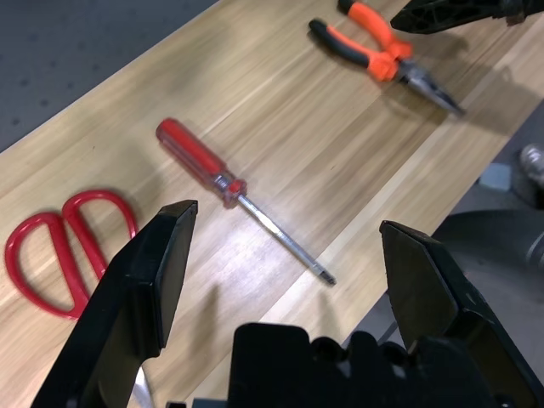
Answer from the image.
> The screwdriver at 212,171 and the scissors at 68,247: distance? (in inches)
about 4.8 in
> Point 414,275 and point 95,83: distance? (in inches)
about 11.4 in
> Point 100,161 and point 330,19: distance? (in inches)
about 9.7 in
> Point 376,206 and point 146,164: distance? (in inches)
about 7.4 in
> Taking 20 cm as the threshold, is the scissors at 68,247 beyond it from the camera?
yes
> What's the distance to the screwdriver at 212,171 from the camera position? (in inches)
about 10.2 in
